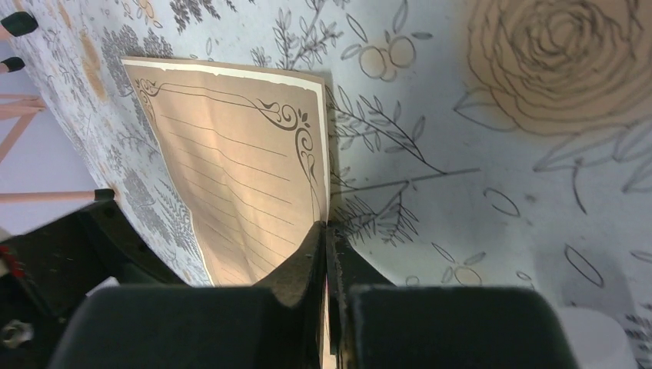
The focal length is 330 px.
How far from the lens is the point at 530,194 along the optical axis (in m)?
0.09

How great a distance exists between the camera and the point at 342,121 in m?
0.12

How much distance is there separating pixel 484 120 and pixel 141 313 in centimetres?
8.4

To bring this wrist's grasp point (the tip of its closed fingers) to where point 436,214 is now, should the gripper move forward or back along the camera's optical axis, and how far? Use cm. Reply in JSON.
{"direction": "back", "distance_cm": 4.0}

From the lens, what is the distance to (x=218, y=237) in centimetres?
26.4

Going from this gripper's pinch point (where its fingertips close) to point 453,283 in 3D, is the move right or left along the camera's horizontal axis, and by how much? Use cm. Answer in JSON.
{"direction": "right", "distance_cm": 4.5}

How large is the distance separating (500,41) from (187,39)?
0.481 ft

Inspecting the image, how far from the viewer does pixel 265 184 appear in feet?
0.56

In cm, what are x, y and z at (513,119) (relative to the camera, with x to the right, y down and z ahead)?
(4.5, -1.7, 8.0)

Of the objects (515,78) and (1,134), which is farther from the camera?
(1,134)

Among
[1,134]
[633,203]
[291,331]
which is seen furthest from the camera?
[1,134]

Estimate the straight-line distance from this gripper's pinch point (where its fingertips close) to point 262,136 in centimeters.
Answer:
5.2

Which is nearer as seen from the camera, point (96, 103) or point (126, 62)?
point (126, 62)

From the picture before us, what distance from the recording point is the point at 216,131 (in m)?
0.18

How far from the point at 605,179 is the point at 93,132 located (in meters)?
0.50

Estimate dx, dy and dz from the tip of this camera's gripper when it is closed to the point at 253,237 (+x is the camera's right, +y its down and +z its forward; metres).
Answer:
(-0.046, 0.013, 0.057)

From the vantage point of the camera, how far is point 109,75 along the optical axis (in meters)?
0.27

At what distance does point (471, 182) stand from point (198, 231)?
255 mm

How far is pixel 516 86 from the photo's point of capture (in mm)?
76

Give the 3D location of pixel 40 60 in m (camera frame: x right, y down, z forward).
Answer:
(-0.383, -0.170, 0.436)

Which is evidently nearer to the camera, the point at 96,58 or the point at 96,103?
the point at 96,58

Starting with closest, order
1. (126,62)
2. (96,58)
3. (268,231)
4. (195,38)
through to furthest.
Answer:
(195,38) → (268,231) → (126,62) → (96,58)

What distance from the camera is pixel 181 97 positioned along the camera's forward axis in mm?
192

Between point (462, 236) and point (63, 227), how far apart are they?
0.23 m

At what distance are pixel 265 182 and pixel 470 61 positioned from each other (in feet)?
0.38

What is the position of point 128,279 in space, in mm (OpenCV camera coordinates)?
(-131, 60, 216)

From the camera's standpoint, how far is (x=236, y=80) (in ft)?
0.49
